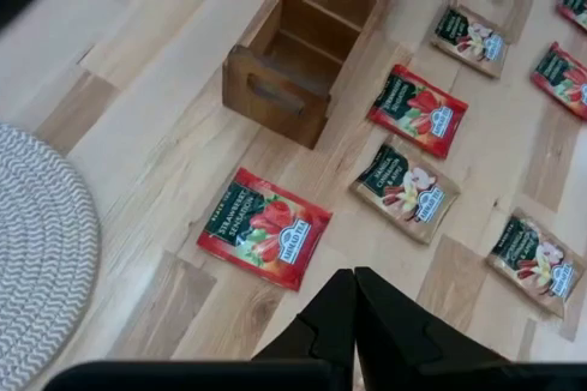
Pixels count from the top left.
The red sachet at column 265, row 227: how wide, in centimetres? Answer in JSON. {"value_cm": 7.5}
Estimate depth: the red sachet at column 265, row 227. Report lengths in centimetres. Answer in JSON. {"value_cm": 27.3}
